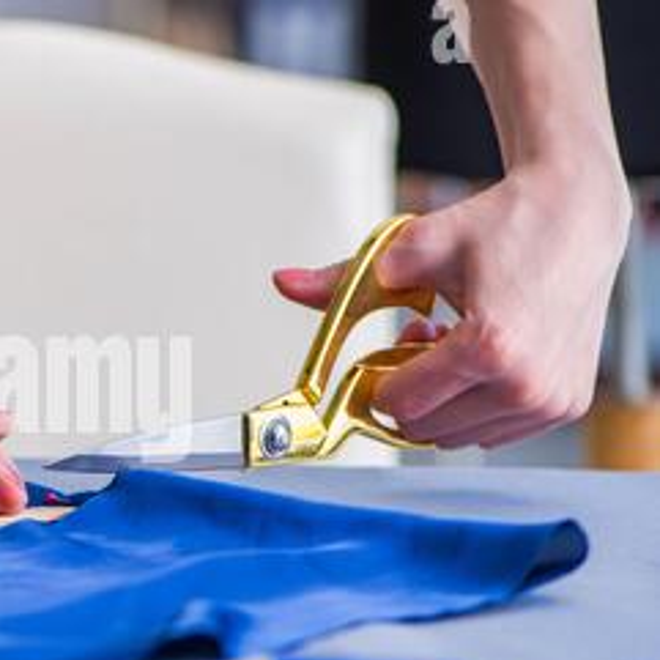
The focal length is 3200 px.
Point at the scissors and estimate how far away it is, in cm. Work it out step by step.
Location: (297, 406)
Opposite edges: (50, 469), (436, 299)
Span in the image = √((436 − 50)² + (469 − 299)²) = 422 px
Physical span ≈ 18.7 cm
Distance from the camera = focal length × physical span / span in the image = 3200 × 18.7 / 422 = 141.8 cm
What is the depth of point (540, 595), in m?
1.230
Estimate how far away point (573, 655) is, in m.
1.144
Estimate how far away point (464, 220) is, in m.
1.448
